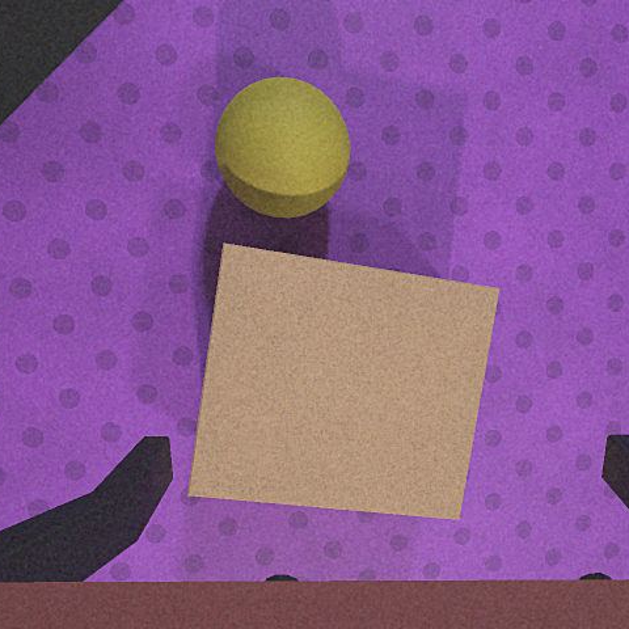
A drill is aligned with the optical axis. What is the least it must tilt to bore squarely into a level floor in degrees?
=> 7°
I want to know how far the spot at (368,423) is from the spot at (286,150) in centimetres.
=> 12.8 centimeters
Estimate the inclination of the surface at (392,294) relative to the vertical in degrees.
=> 90°
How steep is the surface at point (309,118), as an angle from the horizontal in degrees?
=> 24°
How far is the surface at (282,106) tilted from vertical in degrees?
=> 68°
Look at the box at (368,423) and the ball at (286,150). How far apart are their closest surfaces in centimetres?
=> 1.9 centimeters
